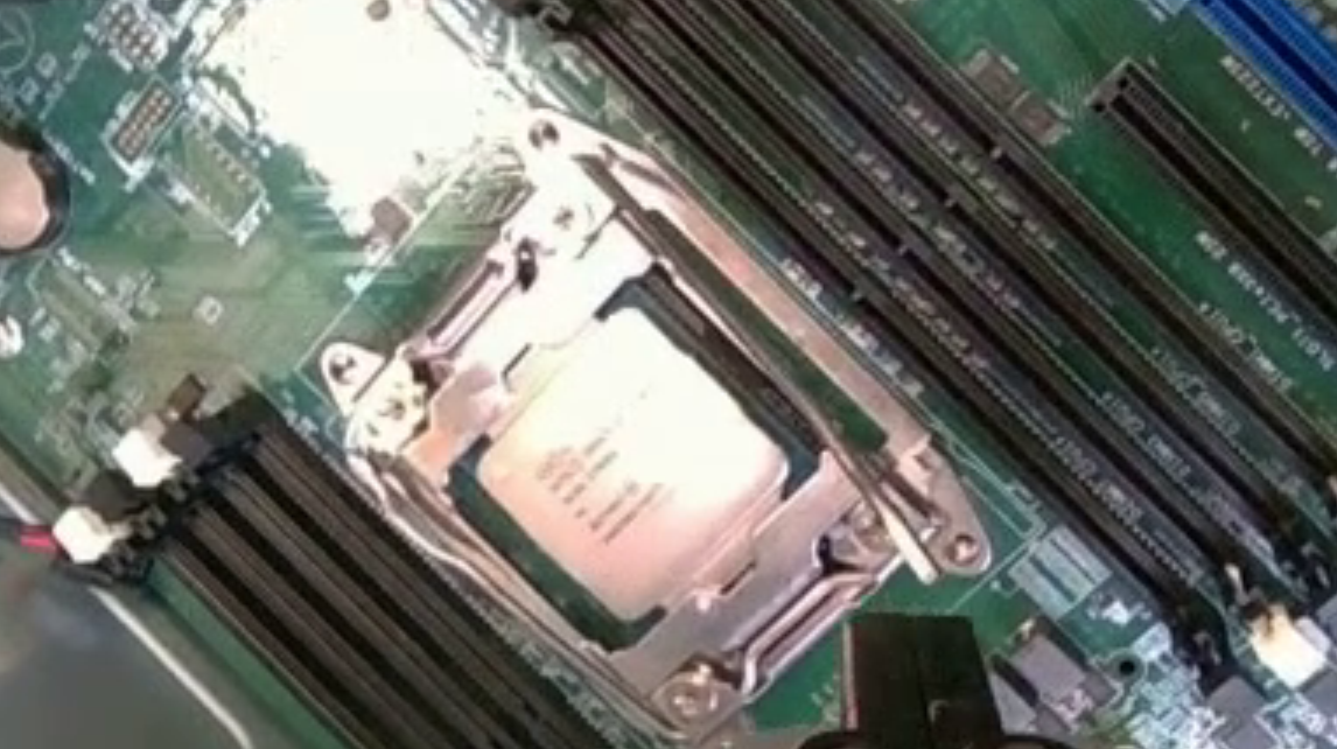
Pulling the metal-framed socket to centre it in the picture: is the trailing edge its right or left side?
right
Would moving the cpu a bit to the right, as the camera sees it, bring it sideways closer to the metal-framed socket?
yes
